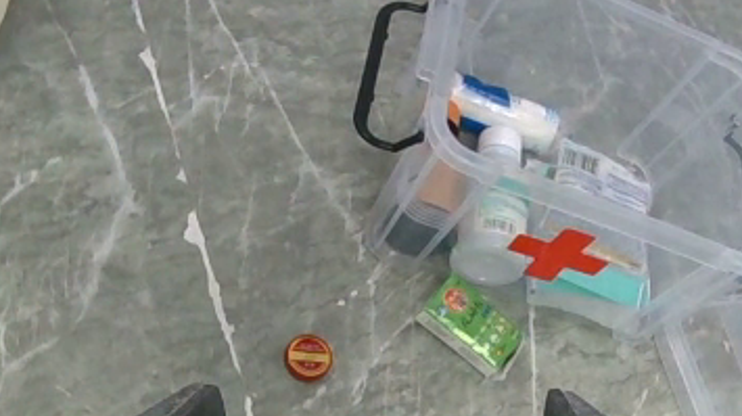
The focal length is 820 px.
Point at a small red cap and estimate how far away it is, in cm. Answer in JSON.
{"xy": [306, 352], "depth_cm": 44.9}
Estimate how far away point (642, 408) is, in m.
0.525
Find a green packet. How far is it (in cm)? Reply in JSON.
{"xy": [460, 314], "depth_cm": 47.9}
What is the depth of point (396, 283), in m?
0.496
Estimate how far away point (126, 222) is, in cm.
44.8
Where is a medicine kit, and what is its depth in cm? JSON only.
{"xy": [590, 168], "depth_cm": 52.9}
